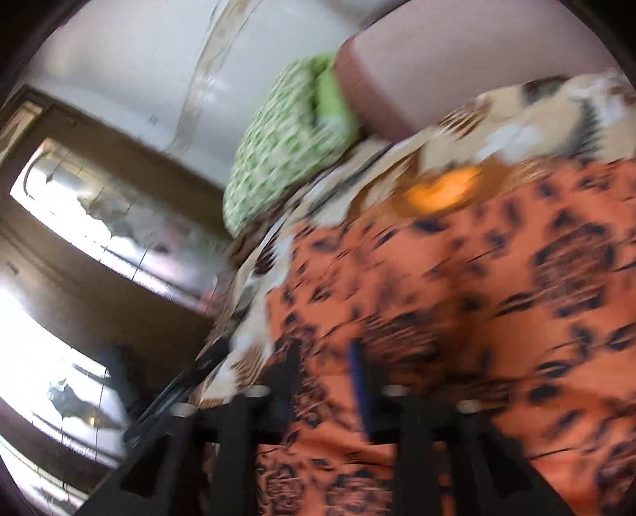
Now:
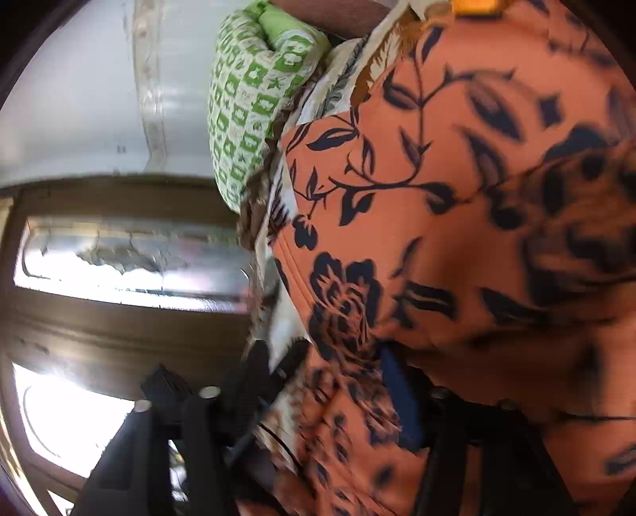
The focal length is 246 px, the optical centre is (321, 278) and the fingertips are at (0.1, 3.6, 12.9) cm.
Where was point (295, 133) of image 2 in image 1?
[304, 228]
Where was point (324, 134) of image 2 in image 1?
[321, 239]
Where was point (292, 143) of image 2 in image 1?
[300, 234]
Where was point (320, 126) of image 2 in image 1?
[320, 231]
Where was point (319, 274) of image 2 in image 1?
[289, 321]
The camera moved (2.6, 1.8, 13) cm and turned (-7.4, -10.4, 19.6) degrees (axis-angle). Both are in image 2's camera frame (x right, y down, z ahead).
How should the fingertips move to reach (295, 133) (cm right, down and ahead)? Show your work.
Match in image 1: (304, 228)
Lens distortion: too large to triangulate
Depth by eye ≈ 17.6 cm
Right of the camera ≈ -2.2 cm
Down from the camera ≈ -12.1 cm
Offset = (right, down, depth) - fingertips = (-2.2, -12.1, 17.6) - (0.1, 3.6, 12.9) = (-2.3, -15.7, 4.7) cm
Would the fingertips close on that exact spot? no
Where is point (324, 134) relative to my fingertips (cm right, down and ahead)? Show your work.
Match in image 1: (321, 239)
Lens distortion: too large to triangulate
Depth by eye ≈ 15.6 cm
Right of the camera ≈ 0.2 cm
Down from the camera ≈ -10.5 cm
Offset = (right, down, depth) - fingertips = (0.2, -10.5, 15.6) - (0.1, 3.6, 12.9) = (0.1, -14.1, 2.7) cm
Would the fingertips close on that exact spot? no
